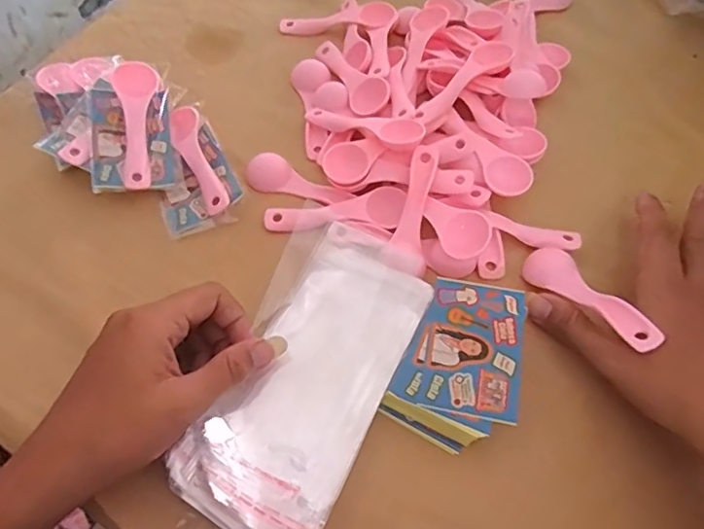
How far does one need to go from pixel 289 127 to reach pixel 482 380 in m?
0.27

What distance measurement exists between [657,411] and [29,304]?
41.3cm

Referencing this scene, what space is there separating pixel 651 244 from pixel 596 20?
297mm

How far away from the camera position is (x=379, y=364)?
345mm

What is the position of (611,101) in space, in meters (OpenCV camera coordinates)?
(0.235, -0.147, 0.499)

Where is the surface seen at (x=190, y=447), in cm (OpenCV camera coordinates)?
(-9.6, 10.8, 32.5)

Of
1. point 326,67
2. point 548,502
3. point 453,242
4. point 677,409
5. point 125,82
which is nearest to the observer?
point 677,409

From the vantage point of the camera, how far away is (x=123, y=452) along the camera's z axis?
29.1 cm

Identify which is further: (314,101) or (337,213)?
(314,101)

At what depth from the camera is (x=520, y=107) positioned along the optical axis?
1.523ft

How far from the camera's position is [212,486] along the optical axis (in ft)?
1.01

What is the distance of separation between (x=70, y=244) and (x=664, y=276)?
418 millimetres

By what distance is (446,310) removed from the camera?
0.37 meters

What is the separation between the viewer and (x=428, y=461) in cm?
34.4

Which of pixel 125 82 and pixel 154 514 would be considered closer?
pixel 154 514

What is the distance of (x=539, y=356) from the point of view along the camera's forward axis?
371 mm

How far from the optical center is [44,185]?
0.45m

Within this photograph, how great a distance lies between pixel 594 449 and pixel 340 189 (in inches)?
9.97

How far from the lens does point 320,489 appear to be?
311mm

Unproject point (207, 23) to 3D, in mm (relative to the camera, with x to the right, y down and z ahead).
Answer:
(-145, -242, 553)

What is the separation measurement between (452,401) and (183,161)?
0.28 meters

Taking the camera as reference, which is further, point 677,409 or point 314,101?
point 314,101

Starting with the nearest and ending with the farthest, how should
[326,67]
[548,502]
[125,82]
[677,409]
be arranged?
[677,409] → [548,502] → [125,82] → [326,67]
